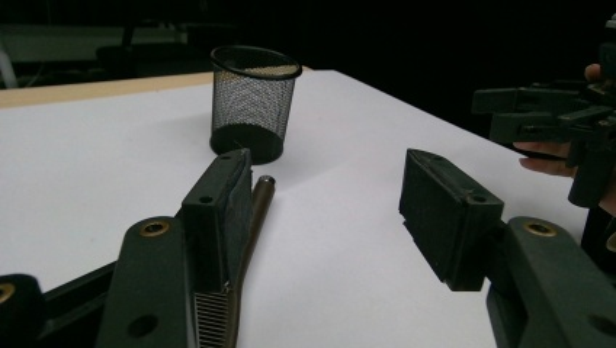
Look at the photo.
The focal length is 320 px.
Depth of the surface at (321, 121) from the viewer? 46.2 cm
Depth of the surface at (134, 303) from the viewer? 5.1 cm
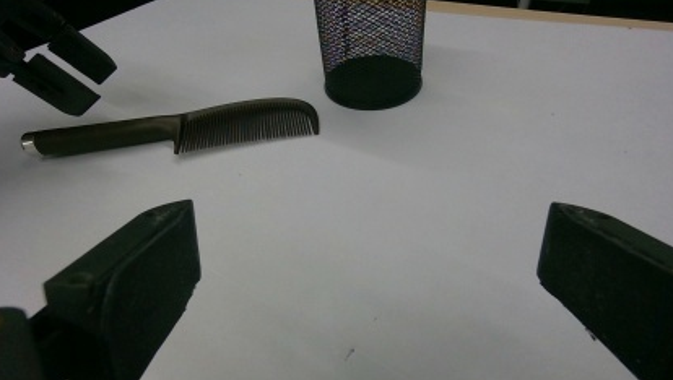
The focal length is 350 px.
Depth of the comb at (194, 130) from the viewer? 26.6 cm
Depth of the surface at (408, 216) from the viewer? 20.0 cm
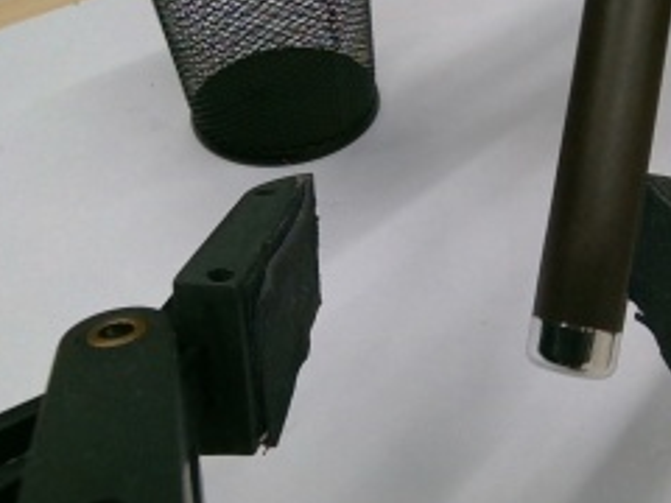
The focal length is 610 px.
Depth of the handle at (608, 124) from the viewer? 9.6 cm
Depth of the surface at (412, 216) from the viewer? 22.7 cm
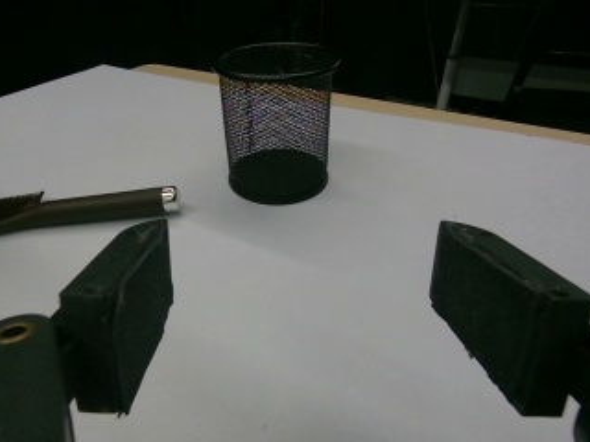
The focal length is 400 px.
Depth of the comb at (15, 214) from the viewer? 27.0 cm
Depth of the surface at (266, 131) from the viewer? 27.1 cm
